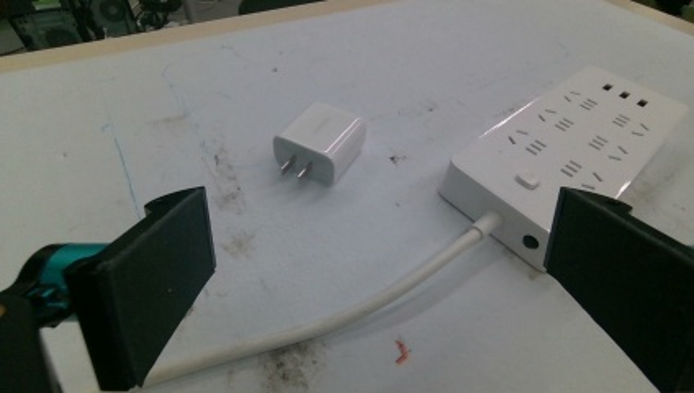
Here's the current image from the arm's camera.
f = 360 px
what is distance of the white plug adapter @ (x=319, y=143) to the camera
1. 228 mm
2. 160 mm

1.

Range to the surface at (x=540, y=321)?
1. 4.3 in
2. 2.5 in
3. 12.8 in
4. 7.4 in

4.

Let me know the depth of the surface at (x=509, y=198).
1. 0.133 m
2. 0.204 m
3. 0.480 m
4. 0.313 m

2.

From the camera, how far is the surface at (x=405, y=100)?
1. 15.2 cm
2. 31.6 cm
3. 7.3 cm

2.

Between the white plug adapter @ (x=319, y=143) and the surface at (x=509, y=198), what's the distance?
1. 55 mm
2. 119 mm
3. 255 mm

2.

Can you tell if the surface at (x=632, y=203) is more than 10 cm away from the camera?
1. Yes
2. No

1.

